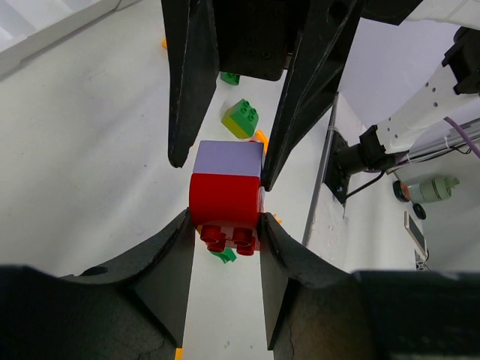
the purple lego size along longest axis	0.03 m
